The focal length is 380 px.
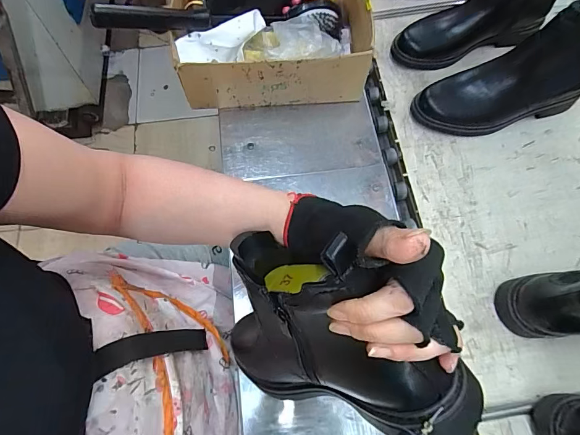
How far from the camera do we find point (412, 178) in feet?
1.892

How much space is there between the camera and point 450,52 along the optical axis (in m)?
0.618

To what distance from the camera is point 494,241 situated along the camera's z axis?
0.548 m

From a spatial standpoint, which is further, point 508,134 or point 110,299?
point 508,134

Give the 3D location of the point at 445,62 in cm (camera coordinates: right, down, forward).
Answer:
(25.1, -25.6, 63.2)

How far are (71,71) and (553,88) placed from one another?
124.2 centimetres

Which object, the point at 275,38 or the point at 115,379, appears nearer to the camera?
the point at 115,379

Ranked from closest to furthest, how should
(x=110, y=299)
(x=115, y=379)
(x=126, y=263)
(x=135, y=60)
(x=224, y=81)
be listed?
(x=115, y=379)
(x=110, y=299)
(x=126, y=263)
(x=224, y=81)
(x=135, y=60)

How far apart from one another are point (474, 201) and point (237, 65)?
15.05 inches

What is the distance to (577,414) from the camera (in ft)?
1.454

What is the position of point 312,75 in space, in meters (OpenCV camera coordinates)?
(0.029, -0.193, 0.505)

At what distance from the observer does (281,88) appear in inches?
20.72

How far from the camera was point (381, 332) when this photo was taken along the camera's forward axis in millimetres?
226

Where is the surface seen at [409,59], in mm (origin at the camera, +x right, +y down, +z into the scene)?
(191, -261, 623)

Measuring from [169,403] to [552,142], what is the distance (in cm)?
62.7

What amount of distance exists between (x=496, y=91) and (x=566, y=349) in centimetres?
34.6

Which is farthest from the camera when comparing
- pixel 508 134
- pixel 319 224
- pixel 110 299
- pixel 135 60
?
pixel 135 60

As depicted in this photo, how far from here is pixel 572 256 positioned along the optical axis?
547mm

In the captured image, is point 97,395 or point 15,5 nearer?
point 97,395

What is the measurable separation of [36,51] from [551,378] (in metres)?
1.380

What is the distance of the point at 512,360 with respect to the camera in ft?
1.654

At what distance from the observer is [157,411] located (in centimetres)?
33.2

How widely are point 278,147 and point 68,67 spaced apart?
0.954 m
